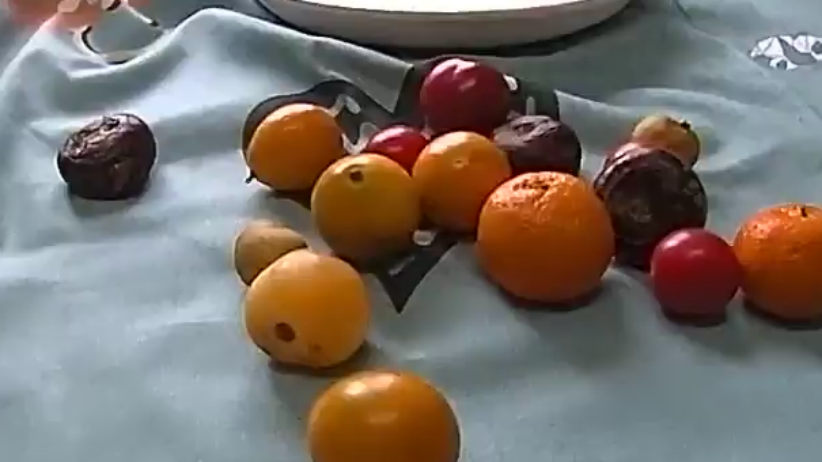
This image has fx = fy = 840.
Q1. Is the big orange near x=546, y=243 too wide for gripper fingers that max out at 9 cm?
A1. No.

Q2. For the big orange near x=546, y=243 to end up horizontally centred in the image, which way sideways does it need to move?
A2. Left.

